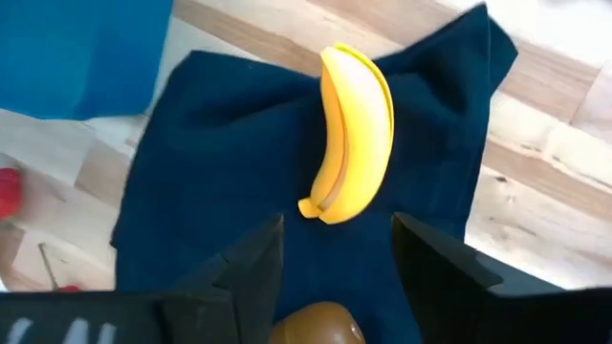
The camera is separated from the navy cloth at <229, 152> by 17.5 centimetres.
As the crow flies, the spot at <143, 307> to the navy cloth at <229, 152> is 14.5 centimetres.
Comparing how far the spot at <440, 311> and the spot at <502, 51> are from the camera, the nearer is the spot at <440, 311>.
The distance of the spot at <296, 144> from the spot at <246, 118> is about 3.2 centimetres.
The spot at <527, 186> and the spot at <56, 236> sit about 31.9 centimetres from each other.
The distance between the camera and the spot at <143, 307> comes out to 3.5 centimetres.
